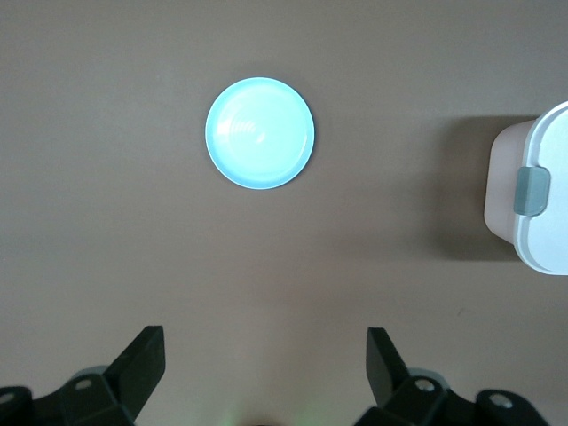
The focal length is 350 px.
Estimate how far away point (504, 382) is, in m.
0.68
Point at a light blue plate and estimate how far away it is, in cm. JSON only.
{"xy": [258, 133], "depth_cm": 59.3}
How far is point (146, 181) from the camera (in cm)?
62.1
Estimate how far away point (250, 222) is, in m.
0.63
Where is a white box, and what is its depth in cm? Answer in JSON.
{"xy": [543, 240], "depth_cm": 46.8}
